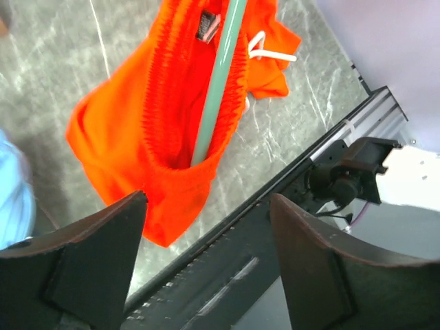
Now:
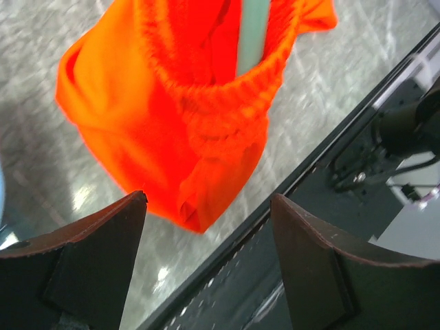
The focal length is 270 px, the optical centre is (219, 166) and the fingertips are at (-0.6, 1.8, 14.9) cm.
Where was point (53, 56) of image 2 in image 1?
[65, 100]
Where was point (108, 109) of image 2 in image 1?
[106, 152]
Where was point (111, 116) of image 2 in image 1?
[108, 157]
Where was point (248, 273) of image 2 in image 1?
[197, 280]
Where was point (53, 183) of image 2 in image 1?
[56, 200]
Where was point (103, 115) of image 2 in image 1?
[101, 156]
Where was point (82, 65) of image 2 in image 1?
[89, 117]
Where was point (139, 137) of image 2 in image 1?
[127, 175]
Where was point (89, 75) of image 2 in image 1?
[94, 126]
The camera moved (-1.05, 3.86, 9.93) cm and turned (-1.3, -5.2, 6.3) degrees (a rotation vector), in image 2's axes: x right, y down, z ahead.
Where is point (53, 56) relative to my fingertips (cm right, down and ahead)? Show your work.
Match in image 1: (65, 100)
Lens distortion: small
Without the rotation = (65, 100) rotated by (1.3, 5.2, -6.3) degrees = (89, 112)
Disparity in y = 112 − 56 = 56 px
Pixels from centre = 112 − 166 = -54 px
Depth = (focal length × move down − pixels from centre × move ahead) / disparity = (270 × 3.86 − (-54) × 9.93) / 56 = (1042.2 − (-536.22)) / 56 = 1578.42 / 56 = 28.2 cm
Right of the camera ≈ -17.6 cm
Down from the camera ≈ -11.7 cm
From the fingertips = (right, down, depth) − fingertips = (-17.6, -11.7, 28.2) − (-0.6, 1.8, 14.9) = (-17.0, -13.5, 13.3) cm
Between the fingers? no
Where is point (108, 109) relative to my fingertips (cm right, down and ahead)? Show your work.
Match in image 1: (106, 152)
Lens distortion: small
Without the rotation = (106, 152) rotated by (1.3, 5.2, -6.3) degrees = (133, 157)
Disparity in y = 157 − 109 = 48 px
Pixels from centre = 157 − 166 = -9 px
Depth = (focal length × move down − pixels from centre × move ahead) / disparity = (270 × 3.86 − (-9) × 9.93) / 48 = (1042.2 − (-89.37)) / 48 = 1131.57 / 48 = 23.6 cm
Right of the camera = (x − centre x) × depth / focal length = (108 − 219) × 23.6 / 270 = -9.7 cm
Down from the camera = (y − centre y) × depth / focal length = (109 − 166) × 23.6 / 270 = -5.0 cm
From the fingertips = (right, down, depth) − fingertips = (-9.7, -5.0, 23.6) − (-0.6, 1.8, 14.9) = (-9.1, -6.8, 8.7) cm
Between the fingers? no
